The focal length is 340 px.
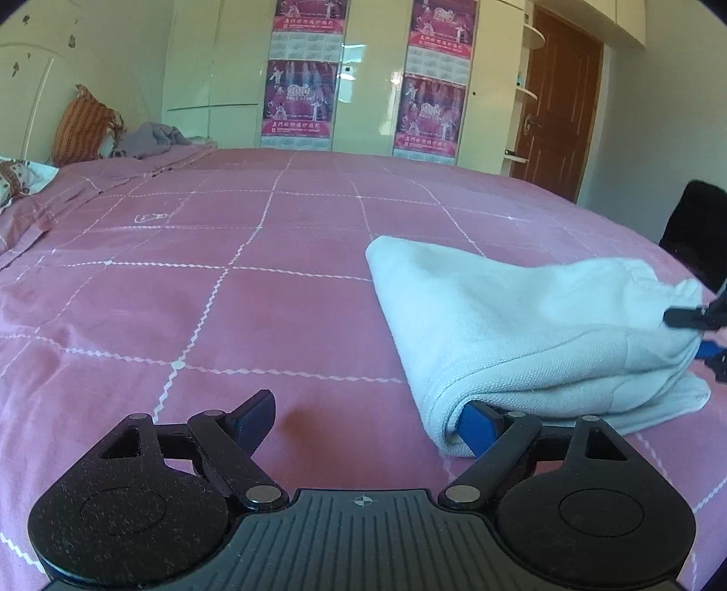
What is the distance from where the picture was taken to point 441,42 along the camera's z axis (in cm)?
145.6

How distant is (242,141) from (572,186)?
9.355 ft

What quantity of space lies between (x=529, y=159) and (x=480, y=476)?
3.051 metres

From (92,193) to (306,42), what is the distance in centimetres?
149.2

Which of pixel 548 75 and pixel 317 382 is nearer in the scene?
pixel 317 382

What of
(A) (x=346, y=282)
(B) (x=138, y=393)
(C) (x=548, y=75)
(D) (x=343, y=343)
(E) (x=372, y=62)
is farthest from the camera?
(C) (x=548, y=75)

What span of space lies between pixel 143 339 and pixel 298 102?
1832mm

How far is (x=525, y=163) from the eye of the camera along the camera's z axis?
8.020ft

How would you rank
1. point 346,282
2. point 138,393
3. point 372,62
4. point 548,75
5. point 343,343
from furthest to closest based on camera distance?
1. point 548,75
2. point 372,62
3. point 346,282
4. point 343,343
5. point 138,393

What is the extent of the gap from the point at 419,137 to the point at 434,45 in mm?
611

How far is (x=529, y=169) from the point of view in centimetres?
248.5

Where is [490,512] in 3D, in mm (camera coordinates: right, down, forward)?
(26, 41, 58)

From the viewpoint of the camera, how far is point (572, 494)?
0.053m

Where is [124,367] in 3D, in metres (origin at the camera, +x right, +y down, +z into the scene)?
(-0.162, 0.035, 0.183)

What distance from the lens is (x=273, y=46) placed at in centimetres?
135.7

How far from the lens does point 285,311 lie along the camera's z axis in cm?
26.2

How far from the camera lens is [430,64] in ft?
5.060

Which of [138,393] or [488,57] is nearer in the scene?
[138,393]

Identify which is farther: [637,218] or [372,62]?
[637,218]

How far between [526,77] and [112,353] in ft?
9.937

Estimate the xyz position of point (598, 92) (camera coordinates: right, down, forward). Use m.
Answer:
(2.168, -2.068, 2.067)

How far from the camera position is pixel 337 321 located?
255 millimetres

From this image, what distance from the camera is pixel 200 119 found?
4.994ft
